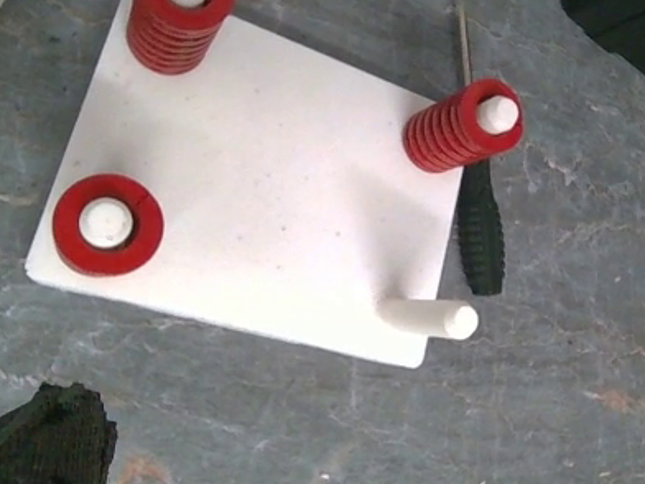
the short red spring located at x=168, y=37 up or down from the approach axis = up
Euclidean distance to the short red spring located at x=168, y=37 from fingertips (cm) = 18.0
